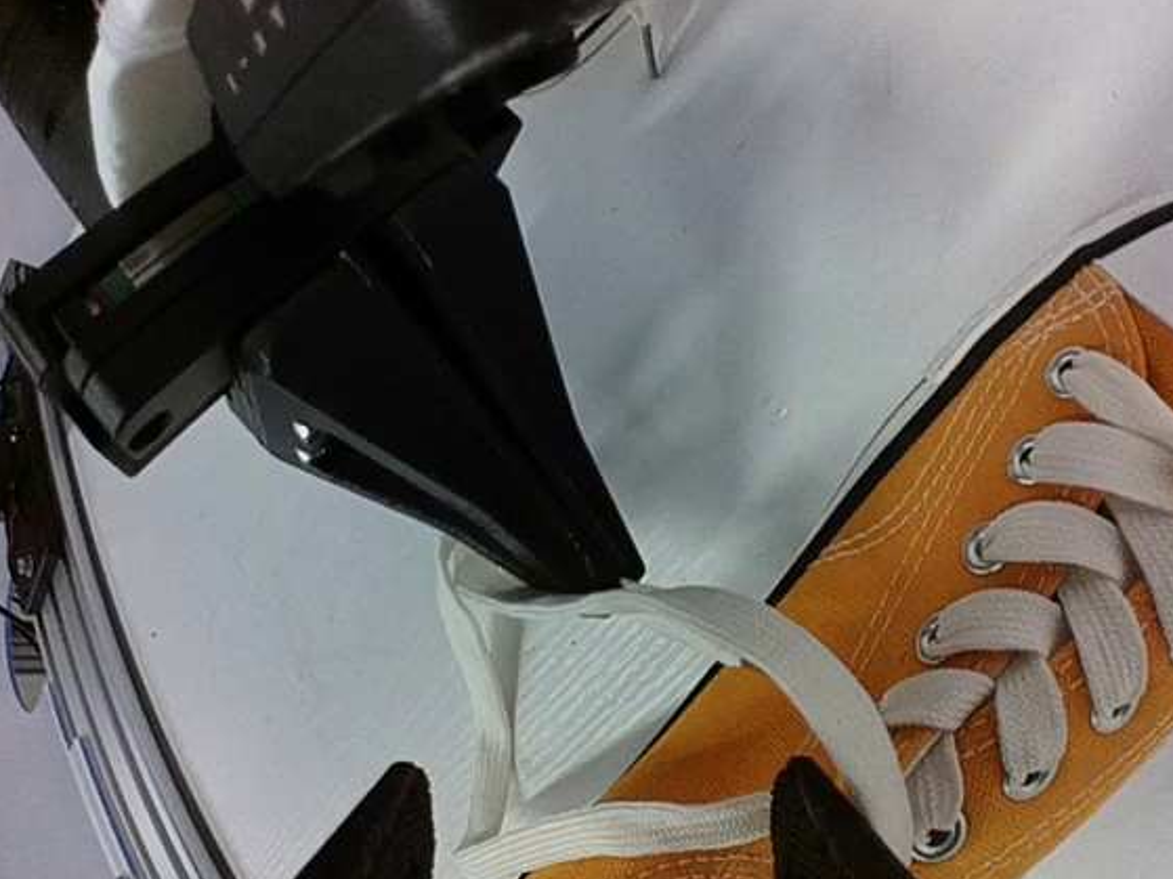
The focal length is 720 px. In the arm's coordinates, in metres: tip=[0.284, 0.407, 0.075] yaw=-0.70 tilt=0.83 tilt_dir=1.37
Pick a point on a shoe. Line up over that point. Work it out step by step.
Shoe: at (1050, 567)
Going straight down, the gripper lands at: (704, 743)
Gap right in the picture ≈ 0.062 m
Gap up in the picture ≈ 0.029 m
Picture right, in the arm's axes = (cos(yaw), sin(yaw)) = (cos(-0.70), sin(-0.70)) = (0.765, -0.644)
Picture up, in the arm's axes = (-sin(yaw), cos(yaw)) = (0.644, 0.765)
Move = gap right × picture right + gap up × picture up = 0.062 × (0.765, -0.644) + 0.029 × (0.644, 0.765) = (0.066, -0.018) m
Target = tip + move = (0.284, 0.407) + (0.066, -0.018) = (0.350, 0.389) m
Length of the move = √(0.066² + (-0.018)²) = 0.068 m
Lined up before moving (within 0.02 m)? 0.068 ≥ 0.02, so no
